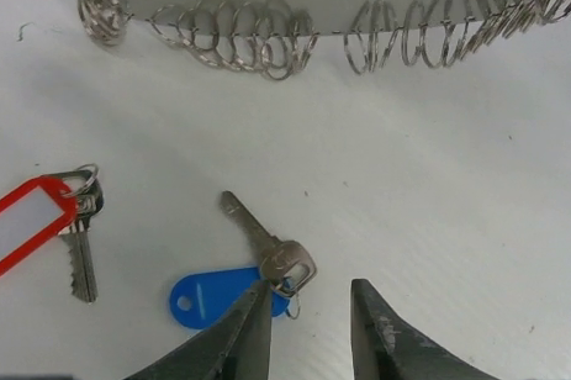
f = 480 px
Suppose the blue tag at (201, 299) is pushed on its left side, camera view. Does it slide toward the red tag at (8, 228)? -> no
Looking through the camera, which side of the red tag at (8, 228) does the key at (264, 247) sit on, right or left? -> right
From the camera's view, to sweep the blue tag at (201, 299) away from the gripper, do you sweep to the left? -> yes
